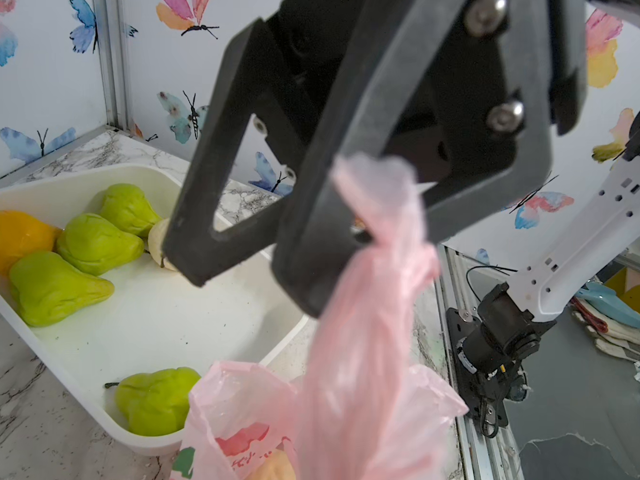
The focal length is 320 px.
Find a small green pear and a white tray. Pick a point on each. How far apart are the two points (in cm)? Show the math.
Small green pear: at (51, 291), depth ≈ 33.0 cm
White tray: at (163, 325), depth ≈ 40.0 cm
Offset across the image ≈ 9.0 cm
Depth offset = 40.0 - 33.0 = 7.0 cm
Total distance = √(offset across the image² + depth offset²) = √(9.0² + 7.0²) = 11.4 cm
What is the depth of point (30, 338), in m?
0.277
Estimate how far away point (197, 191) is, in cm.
8.3
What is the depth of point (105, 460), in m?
0.297
